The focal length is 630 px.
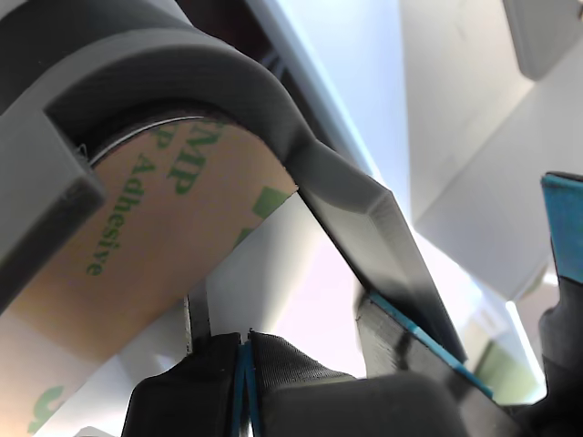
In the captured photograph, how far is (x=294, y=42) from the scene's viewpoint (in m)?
0.235

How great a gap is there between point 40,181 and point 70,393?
5.3cm

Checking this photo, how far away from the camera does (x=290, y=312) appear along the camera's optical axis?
0.139m

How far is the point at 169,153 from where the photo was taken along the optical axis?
95mm

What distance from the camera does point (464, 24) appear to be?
0.919 ft

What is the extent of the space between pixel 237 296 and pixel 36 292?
4.5 cm

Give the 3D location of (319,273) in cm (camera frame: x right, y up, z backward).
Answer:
(0.4, -0.9, -13.8)

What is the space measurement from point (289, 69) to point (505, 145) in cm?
15.1

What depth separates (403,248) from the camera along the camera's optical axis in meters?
0.124

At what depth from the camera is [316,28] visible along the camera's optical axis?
0.766 feet

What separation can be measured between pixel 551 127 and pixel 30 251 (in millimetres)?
319

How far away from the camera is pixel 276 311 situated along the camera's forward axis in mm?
136

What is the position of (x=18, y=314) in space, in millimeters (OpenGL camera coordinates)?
(-46, -13, -92)

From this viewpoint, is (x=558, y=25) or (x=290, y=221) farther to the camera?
(x=558, y=25)

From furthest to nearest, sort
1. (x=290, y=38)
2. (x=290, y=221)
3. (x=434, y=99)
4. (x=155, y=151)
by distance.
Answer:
1. (x=434, y=99)
2. (x=290, y=38)
3. (x=290, y=221)
4. (x=155, y=151)

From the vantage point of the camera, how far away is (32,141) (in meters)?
0.081

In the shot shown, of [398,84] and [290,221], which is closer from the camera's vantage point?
[290,221]

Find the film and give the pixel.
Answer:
[154, 236]
